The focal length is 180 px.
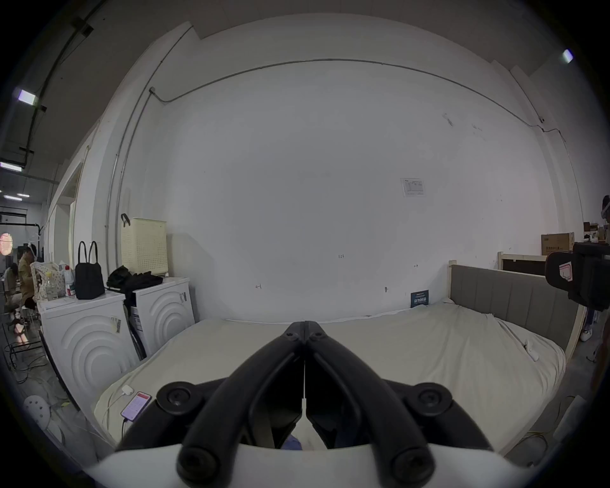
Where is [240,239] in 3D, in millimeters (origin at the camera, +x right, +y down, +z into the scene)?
(-520, -45, 1374)

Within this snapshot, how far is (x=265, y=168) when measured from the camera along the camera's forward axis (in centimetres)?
136.9

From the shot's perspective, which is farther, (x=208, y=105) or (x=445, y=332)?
(x=208, y=105)

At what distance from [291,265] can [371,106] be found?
1639mm

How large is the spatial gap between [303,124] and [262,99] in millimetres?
581

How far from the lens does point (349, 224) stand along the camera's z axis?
51.76 inches

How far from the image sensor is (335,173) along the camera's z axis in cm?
132.7

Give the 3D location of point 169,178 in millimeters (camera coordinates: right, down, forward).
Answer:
(-1416, -693, 1456)

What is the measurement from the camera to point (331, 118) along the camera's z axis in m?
1.33

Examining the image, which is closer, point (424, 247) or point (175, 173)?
point (424, 247)

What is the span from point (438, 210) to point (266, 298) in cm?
161.1

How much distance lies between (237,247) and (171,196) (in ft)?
3.15

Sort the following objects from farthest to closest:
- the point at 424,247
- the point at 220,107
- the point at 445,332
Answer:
the point at 220,107
the point at 424,247
the point at 445,332

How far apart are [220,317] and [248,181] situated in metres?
1.18

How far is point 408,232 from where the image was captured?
1280 mm

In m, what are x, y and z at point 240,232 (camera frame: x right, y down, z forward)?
(-0.518, -0.101, 1.375)

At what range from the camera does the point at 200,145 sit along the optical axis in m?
1.43

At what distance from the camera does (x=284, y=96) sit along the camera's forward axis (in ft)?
4.51

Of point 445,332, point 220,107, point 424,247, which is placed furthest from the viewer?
point 220,107

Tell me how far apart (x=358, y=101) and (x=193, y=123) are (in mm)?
1759

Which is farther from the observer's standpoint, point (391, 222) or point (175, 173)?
point (175, 173)

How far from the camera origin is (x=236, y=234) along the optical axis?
1378 mm

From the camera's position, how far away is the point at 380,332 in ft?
3.11
